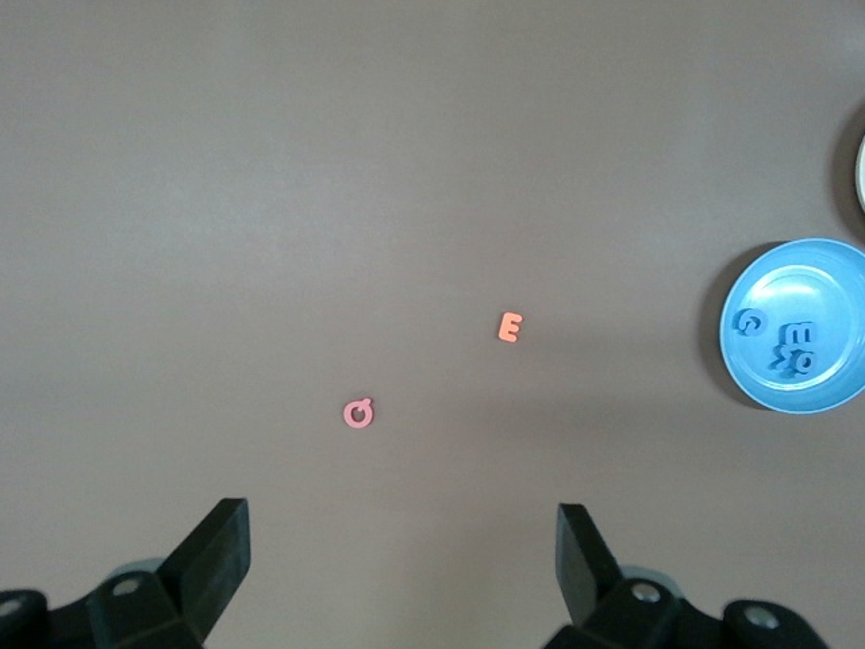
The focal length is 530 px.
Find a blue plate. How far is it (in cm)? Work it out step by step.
Pixel: (794, 310)
Opposite edges: (792, 242), (792, 413)
Span in pixels = 413 − 242 = 171 px
Real span ≈ 19.5 cm
Depth = focal length × real span / span in pixels = 530 × 19.5 / 171 = 60.4 cm
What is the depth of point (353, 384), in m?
0.614
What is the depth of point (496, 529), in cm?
63.5
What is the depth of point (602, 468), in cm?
62.7
